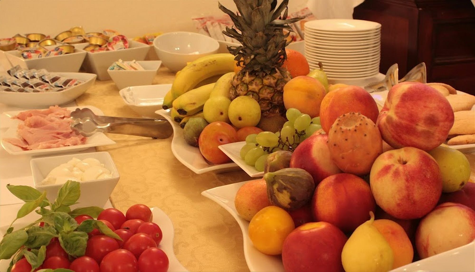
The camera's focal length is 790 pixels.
The camera sees the ripe peach at (415, 116) at a depth of 3.1 feet.
The actual length of the white bowl with mozzarella at (81, 171) is close to 0.4 feet.
